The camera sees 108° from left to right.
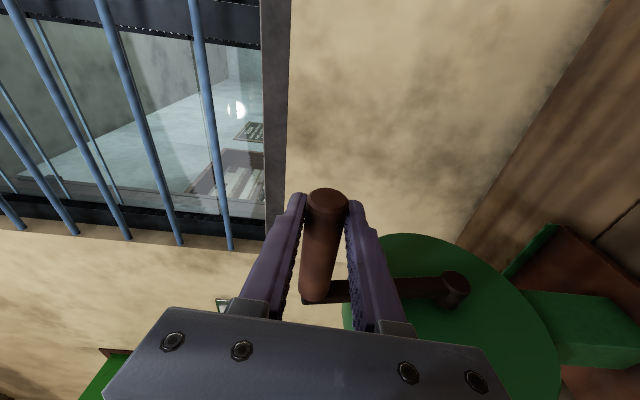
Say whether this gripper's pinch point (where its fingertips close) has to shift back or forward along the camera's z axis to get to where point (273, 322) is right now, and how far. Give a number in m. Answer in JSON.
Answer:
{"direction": "back", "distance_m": 0.110}

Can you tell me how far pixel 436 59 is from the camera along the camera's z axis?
15.75 inches

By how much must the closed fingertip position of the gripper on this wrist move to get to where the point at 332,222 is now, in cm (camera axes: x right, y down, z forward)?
(0.3, 0.9, -2.8)

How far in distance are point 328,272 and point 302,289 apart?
0.101 ft

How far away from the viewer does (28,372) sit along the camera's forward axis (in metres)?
1.327

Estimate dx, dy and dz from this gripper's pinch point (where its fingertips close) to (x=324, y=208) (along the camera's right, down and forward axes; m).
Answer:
(-0.002, 0.000, -0.032)

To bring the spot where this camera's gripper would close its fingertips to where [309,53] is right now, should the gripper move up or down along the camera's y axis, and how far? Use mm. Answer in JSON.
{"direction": "up", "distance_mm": 256}

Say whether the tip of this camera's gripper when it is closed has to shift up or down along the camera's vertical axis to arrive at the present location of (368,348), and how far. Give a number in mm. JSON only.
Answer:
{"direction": "down", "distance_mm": 30}

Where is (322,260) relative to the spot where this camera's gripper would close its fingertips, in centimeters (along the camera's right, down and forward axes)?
(-0.3, 3.7, -0.8)

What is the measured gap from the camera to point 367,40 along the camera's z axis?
387mm

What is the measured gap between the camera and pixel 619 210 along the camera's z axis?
293mm

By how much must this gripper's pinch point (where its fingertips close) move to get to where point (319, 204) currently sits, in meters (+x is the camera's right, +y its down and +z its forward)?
(-0.005, -0.002, -0.030)

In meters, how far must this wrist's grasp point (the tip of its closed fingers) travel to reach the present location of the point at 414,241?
0.192

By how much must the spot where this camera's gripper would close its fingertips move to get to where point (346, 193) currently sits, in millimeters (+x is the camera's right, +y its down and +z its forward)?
(60, -21, 397)

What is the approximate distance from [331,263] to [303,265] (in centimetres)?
2.1

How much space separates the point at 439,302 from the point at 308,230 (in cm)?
17.1

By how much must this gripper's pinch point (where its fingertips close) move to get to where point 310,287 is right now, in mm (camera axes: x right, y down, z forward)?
(-12, 62, 11)

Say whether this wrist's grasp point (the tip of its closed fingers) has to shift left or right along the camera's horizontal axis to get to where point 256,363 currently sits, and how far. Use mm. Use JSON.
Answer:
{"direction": "left", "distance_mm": 18}

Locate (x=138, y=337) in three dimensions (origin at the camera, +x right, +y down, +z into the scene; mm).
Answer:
(-811, 614, 1039)

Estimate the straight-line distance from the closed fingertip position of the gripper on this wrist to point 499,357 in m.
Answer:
0.203
